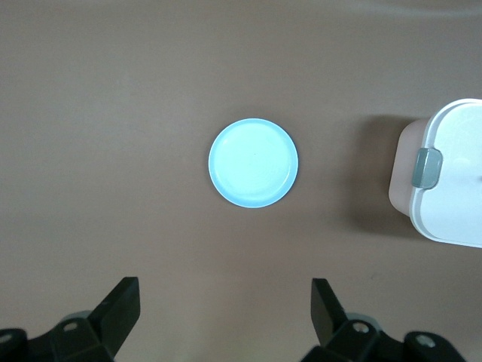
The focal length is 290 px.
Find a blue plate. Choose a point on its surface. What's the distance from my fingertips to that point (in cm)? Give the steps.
Where the fingertips would meet: at (225, 294), depth: about 16.4 cm
Blue plate: at (253, 156), depth: about 61.6 cm
Forward = object depth - fingertip depth = 61.6 - 16.4 = 45.2 cm
Right of the fingertips: about 3.1 cm
Down from the fingertips: about -12.1 cm
Straight-line distance = sqrt(forward^2 + right^2 + down^2) = sqrt(45.2^2 + 3.1^2 + (-12.1)^2) = 46.9 cm
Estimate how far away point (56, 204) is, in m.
0.639
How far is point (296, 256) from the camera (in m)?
0.654
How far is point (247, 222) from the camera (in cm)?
64.4
